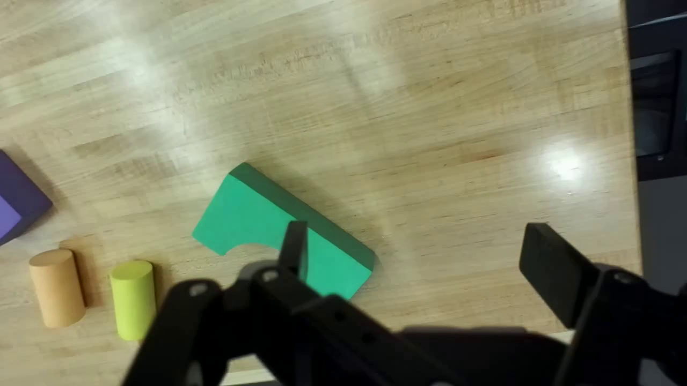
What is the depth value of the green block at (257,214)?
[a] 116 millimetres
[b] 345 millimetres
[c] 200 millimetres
[b]
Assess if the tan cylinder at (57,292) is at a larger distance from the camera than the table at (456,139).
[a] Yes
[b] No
[a]
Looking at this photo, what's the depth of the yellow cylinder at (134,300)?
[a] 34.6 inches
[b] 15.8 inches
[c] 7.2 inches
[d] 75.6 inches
[b]
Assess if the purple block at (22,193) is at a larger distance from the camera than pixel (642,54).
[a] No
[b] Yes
[a]
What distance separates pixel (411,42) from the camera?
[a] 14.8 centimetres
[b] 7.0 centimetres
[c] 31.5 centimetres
[c]
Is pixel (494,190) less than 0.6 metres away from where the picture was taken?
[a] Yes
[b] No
[a]
